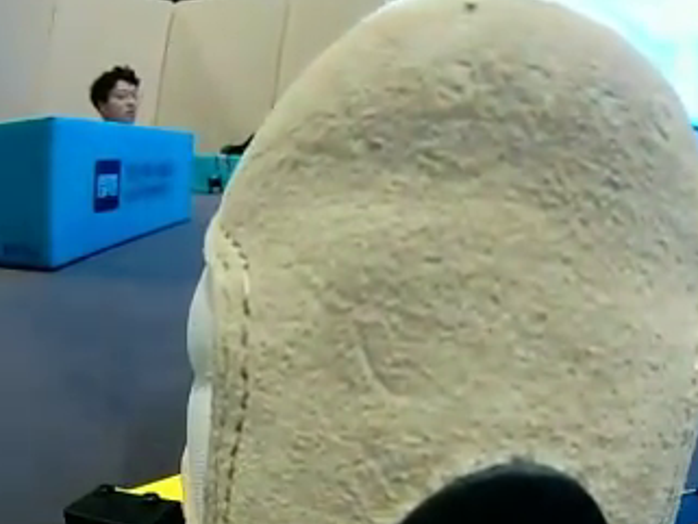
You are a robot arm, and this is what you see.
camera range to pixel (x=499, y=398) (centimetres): 4.5
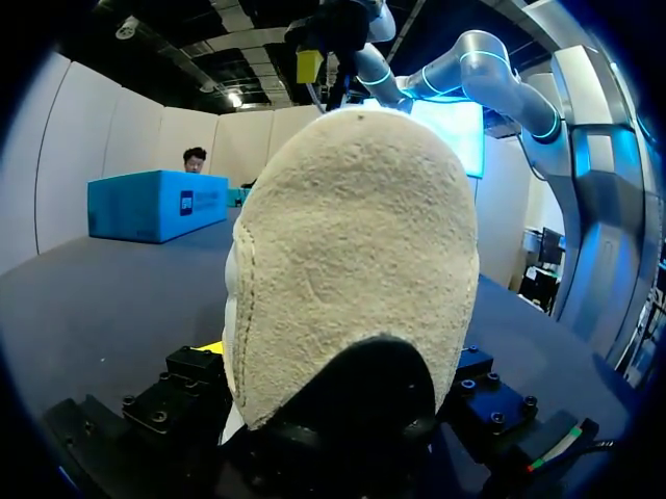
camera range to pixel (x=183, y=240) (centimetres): 36.9
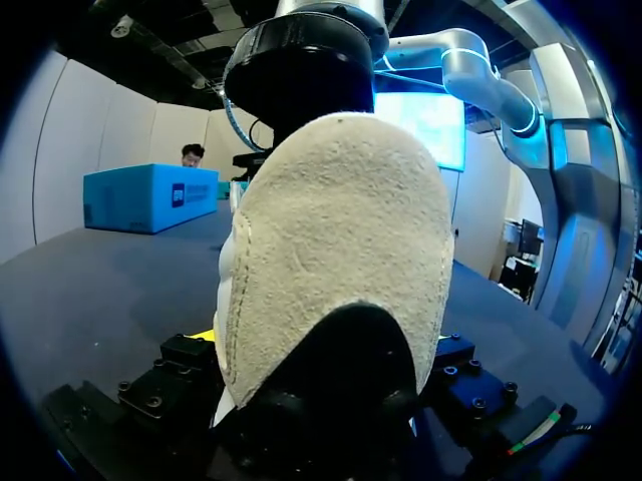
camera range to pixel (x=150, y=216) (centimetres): 31.5
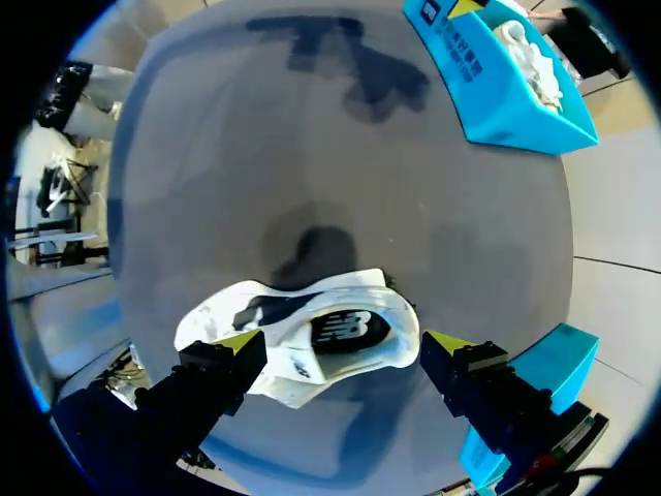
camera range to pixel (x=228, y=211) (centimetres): 23.9
